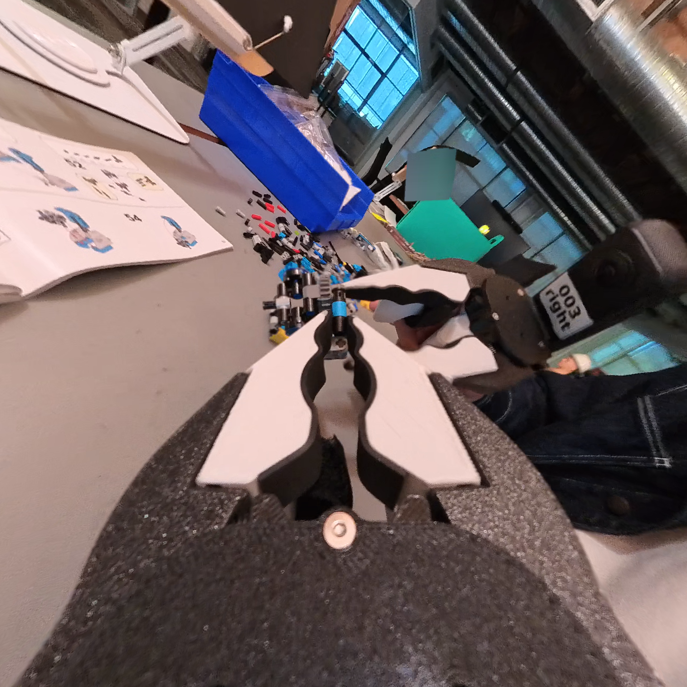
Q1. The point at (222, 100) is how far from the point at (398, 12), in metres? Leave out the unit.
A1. 6.10

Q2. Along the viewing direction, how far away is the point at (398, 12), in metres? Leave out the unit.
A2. 4.33

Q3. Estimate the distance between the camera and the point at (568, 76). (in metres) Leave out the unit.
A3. 3.39

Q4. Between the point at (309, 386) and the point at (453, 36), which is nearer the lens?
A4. point at (309, 386)

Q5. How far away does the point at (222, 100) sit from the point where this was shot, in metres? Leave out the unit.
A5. 0.45

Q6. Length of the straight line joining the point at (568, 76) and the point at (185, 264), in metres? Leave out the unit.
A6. 5.20

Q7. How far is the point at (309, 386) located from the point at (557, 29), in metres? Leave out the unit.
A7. 4.24

